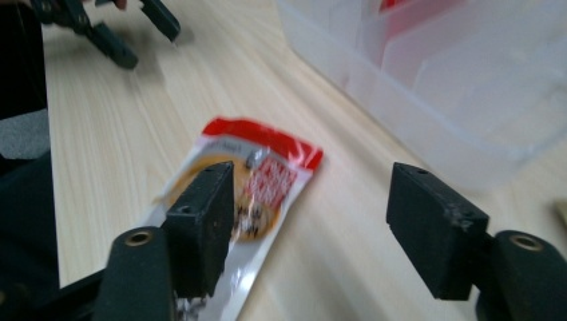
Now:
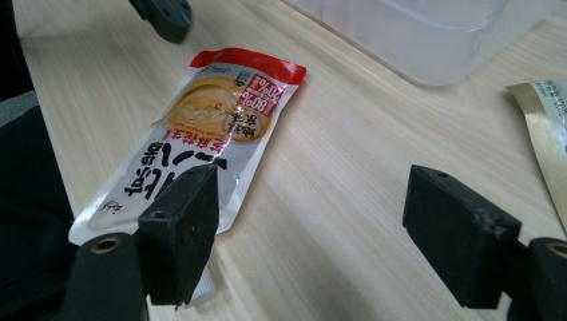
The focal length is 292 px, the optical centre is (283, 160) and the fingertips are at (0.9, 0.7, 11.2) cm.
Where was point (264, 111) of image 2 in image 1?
[271, 205]
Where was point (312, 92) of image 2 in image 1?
[328, 180]
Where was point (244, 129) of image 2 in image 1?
[247, 227]
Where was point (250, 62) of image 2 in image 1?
[264, 138]
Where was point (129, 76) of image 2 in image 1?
[141, 136]
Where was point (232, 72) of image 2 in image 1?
[242, 151]
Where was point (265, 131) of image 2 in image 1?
[270, 229]
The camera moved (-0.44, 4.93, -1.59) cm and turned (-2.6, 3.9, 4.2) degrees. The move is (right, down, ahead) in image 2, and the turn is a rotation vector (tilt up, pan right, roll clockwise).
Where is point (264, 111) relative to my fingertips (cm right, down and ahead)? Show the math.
In image 1: (271, 205)
Lens distortion: small
Corrected for the turn = (271, 205) rotated by (2.6, -3.9, -4.2) degrees = (254, 193)
Shift in y = 193 - 111 = 82 px
Pixels from centre = 193 - 160 = 33 px
Depth = (focal length · move down - pixels from centre · move ahead) / shift = (292 · 4.93 - 33 · (-1.59)) / 82 = (1439.56 - (-52.47)) / 82 = 1492.03 / 82 = 18.2 cm
Right of the camera = (x - centre x) · depth / focal length = (264 - 283) · 18.2 / 292 = -1.2 cm
Down from the camera = (y - centre y) · depth / focal length = (111 - 160) · 18.2 / 292 = -3.1 cm
Offset = (right, down, depth) - fingertips = (-1.2, -3.1, 18.2) - (0.9, 0.7, 11.2) = (-2.1, -3.8, 7.0) cm
Would closing now pinch that exact spot? no
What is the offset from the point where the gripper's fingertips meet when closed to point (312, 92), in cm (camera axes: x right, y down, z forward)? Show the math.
In image 1: (328, 180)
Lens distortion: small
Corrected for the turn = (328, 180) rotated by (2.6, -3.9, -4.2) degrees = (309, 164)
Shift in y = 164 - 92 = 72 px
Pixels from centre = 164 - 160 = 4 px
Depth = (focal length · move down - pixels from centre · move ahead) / shift = (292 · 4.93 - 4 · (-1.59)) / 72 = (1439.56 - (-6.36)) / 72 = 1445.92 / 72 = 20.1 cm
Right of the camera = (x - centre x) · depth / focal length = (312 - 283) · 20.1 / 292 = 2.0 cm
Down from the camera = (y - centre y) · depth / focal length = (92 - 160) · 20.1 / 292 = -4.7 cm
Offset = (right, down, depth) - fingertips = (2.0, -4.7, 20.1) - (0.9, 0.7, 11.2) = (1.1, -5.4, 8.9) cm
Would closing now pinch that exact spot? no
